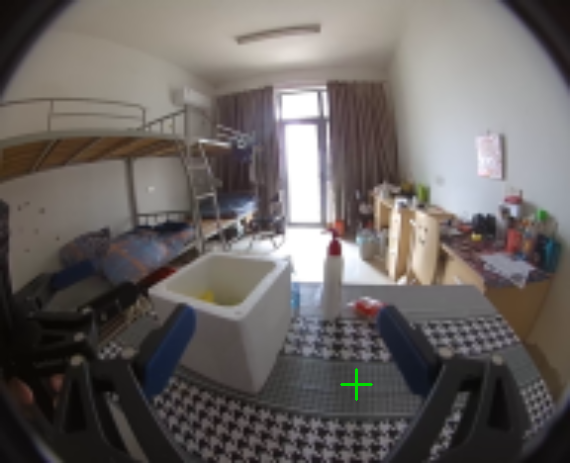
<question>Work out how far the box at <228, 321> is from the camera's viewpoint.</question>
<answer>22.0 cm</answer>
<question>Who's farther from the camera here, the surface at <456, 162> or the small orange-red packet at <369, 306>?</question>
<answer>the surface at <456, 162></answer>
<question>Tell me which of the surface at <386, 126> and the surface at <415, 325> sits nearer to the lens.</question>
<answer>the surface at <415, 325></answer>
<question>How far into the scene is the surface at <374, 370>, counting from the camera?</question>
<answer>29.3 cm</answer>
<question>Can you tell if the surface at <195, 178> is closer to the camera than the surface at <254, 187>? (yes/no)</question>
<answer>yes</answer>
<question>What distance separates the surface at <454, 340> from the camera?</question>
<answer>31.0 cm</answer>
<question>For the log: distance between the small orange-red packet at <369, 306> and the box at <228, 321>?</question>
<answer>33.0 cm</answer>
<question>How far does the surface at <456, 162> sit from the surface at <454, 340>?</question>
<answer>176.7 cm</answer>
